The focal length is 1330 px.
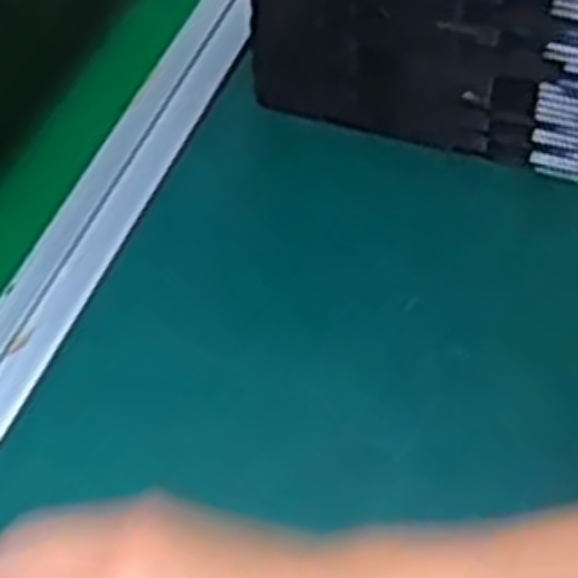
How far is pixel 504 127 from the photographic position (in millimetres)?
703

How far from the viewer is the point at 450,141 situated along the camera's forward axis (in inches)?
28.48

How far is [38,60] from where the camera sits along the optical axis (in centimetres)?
88.3

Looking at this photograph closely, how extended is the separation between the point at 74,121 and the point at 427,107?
0.306 m

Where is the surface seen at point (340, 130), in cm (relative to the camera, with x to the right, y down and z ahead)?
(2.9, -8.8, 74.0)

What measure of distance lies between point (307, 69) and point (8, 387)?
0.758 feet

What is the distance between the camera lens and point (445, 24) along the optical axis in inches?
26.29

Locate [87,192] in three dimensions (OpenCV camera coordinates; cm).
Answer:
(-10.9, -5.3, 71.8)

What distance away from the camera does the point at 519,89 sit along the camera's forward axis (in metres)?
0.683

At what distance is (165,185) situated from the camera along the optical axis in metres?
0.717

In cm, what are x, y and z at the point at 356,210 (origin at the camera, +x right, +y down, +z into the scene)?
(3.6, -4.2, 71.4)

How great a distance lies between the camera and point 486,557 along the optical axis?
0.453m

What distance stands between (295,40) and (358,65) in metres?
0.036

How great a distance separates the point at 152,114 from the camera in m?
0.735

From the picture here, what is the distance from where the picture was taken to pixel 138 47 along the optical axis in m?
0.913
